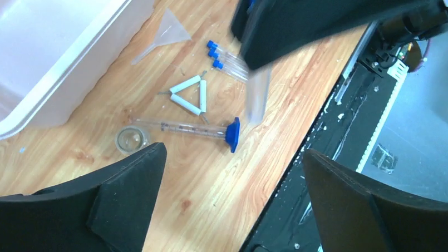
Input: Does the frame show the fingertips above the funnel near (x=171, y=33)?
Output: no
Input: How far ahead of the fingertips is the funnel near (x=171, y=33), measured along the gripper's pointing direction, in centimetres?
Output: 28.3 centimetres
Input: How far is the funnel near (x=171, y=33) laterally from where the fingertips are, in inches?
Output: 4.3 inches left
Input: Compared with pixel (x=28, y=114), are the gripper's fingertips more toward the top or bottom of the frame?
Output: bottom
